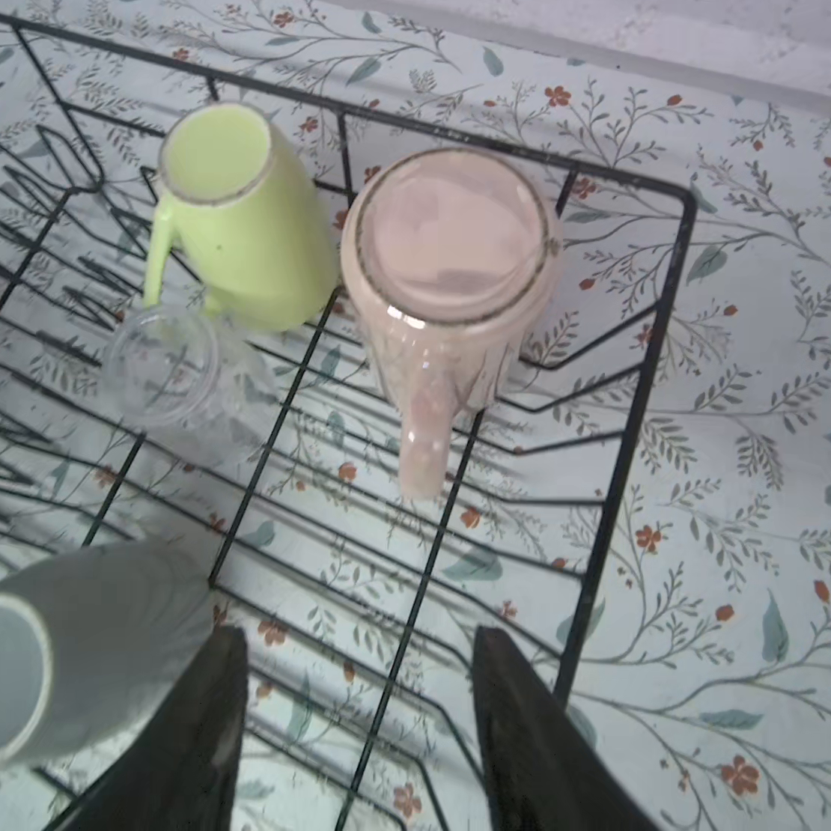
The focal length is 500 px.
Prompt: to get to the pink mug at x=452, y=230, which way does the gripper go and how far on each axis
Report lengths in centimetres.
Response: right: 3.4, then up: 4.8, then forward: 13.2

Prompt: Report the distance the yellow-green mug at x=238, y=202 lies ahead of the fingertips along the gripper's heading. Report lengths in centimetres. Leave out the unit.
Response: 17.3

Prompt: Move the end effector until it points at the yellow-green mug at x=238, y=202 — how far in each direction, sideways and vertical? Report lengths in centimetres.
Response: left: 5.7, then up: 5.1

